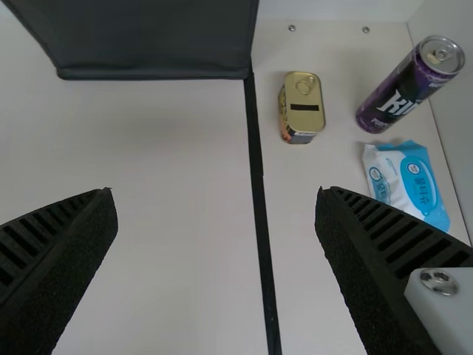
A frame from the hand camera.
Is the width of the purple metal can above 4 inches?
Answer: no
